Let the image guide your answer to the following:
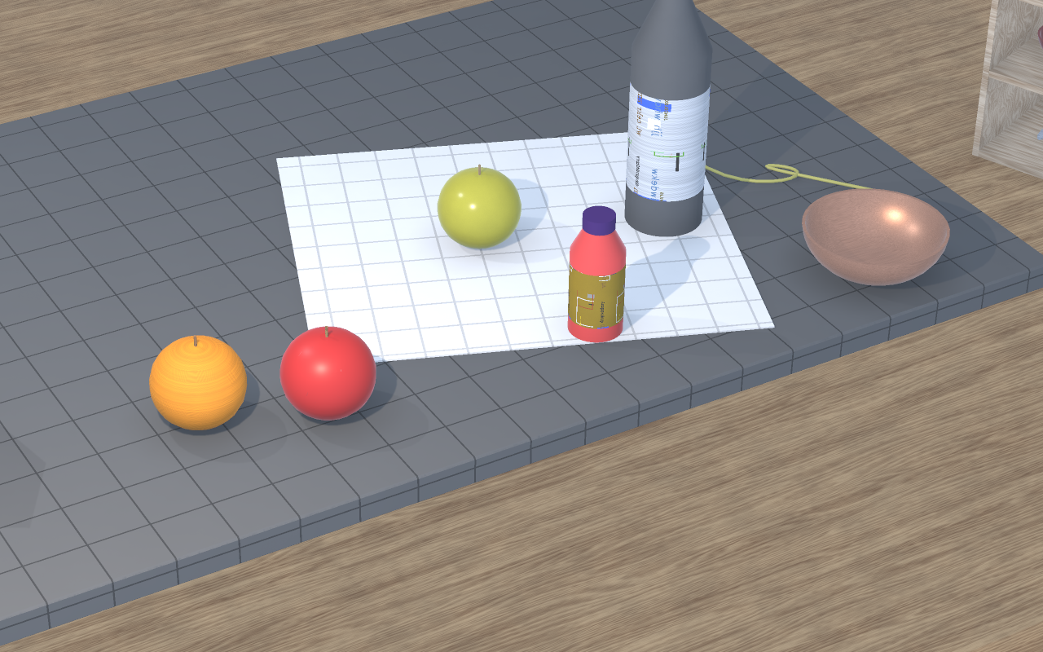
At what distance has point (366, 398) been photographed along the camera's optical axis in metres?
2.19

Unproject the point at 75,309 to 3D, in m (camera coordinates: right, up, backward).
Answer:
(-0.412, 0.015, -2.350)

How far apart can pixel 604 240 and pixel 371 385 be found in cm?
25.0

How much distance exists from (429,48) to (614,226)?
59.2 cm

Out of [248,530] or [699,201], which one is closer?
[248,530]

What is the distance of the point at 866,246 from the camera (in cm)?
245.2

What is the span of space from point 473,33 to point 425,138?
0.24 m

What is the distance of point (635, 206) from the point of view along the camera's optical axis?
8.080 ft

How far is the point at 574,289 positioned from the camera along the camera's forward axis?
2.29 meters

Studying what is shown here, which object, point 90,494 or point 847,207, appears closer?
point 90,494

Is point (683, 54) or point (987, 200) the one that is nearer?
point (683, 54)

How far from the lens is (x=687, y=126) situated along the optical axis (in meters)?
2.40

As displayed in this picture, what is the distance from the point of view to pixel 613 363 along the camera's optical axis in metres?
2.29

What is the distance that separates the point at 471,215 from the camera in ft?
7.86

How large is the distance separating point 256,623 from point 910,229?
103.9 centimetres

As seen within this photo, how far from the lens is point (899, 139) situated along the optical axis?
4.08 metres

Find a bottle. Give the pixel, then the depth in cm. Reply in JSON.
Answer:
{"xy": [596, 278], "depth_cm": 227.5}

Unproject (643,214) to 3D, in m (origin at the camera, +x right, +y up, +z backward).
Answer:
(0.118, 0.107, -2.460)
